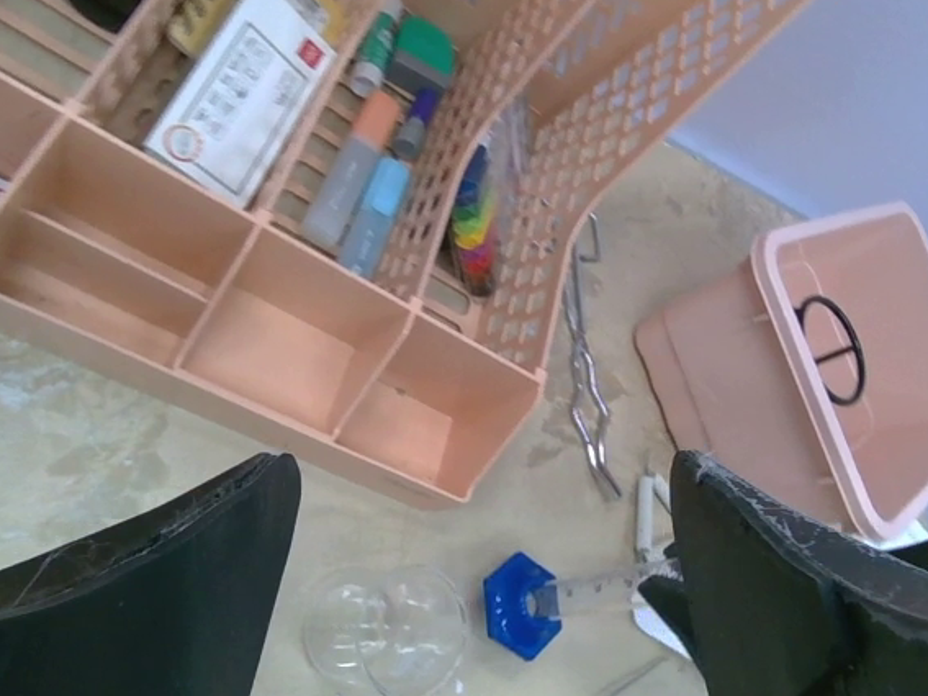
If this image were split down the middle into two tiles, which tile would lack the pink plastic tub at (x=784, y=387), right or left?

left

After exchanging the two side halves of this picture, would the right half contain the pink plastic tub at (x=784, y=387)?

no

